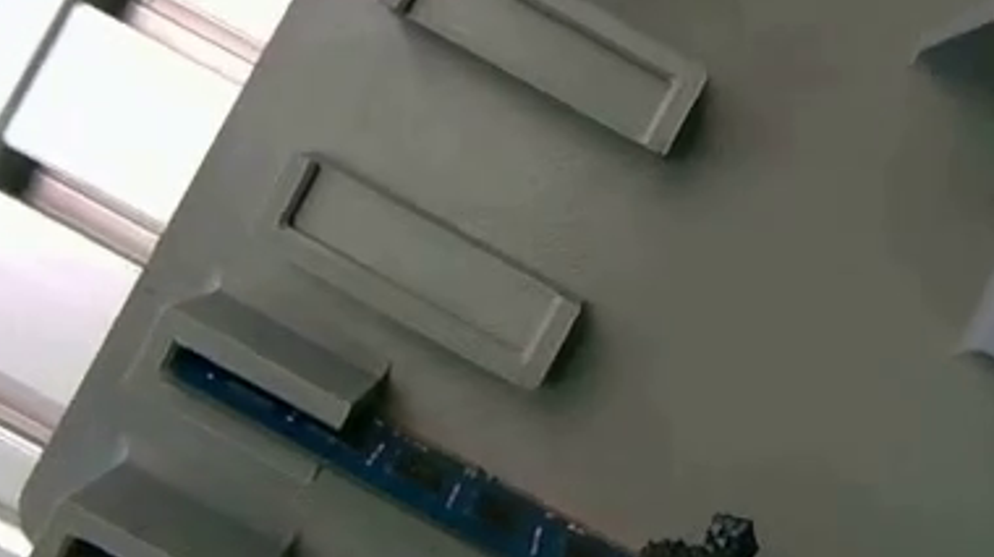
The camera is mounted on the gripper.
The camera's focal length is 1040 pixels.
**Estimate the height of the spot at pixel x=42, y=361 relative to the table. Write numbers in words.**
Zero centimetres.

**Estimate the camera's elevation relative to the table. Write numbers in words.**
Twenty centimetres.

